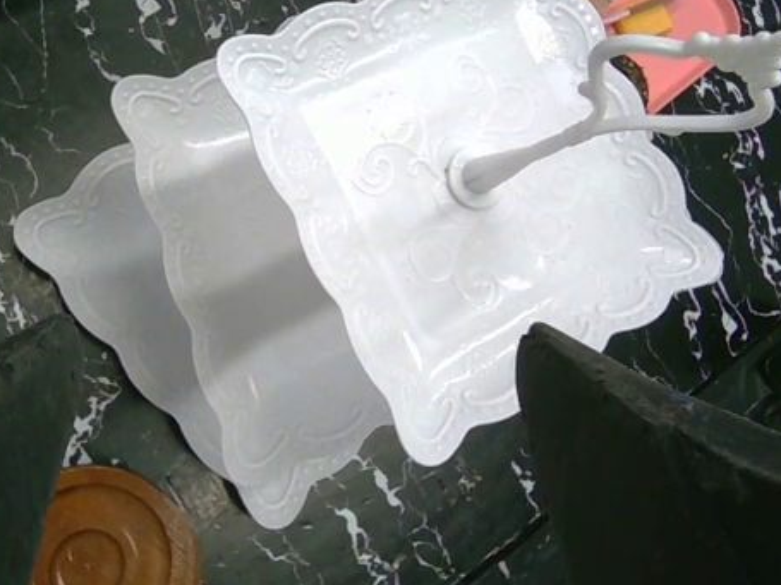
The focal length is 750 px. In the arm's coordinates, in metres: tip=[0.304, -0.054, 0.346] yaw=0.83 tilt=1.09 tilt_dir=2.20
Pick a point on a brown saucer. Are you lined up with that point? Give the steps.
Brown saucer: at (115, 572)
Spot straight below the gripper: (109, 358)
Error right in the picture ≈ 0.005 m
Error up in the picture ≈ -0.117 m
Picture right, in the arm's axes = (cos(yaw), sin(yaw)) = (cos(0.83), sin(0.83)) = (0.675, 0.738)
Picture up, in the arm's axes = (-sin(yaw), cos(yaw)) = (-0.738, 0.675)
Move = error right · picture right + error up · picture up = 0.005 · (0.675, 0.738) + (-0.117) · (-0.738, 0.675) = (0.090, -0.075) m
Target = tip + move = (0.304, -0.054) + (0.090, -0.075) = (0.394, -0.129) m
Distance to move = √(0.090² + (-0.075)²) = 0.117 m
Lined up (within 0.02 m)? 0.117 ≥ 0.02, so no
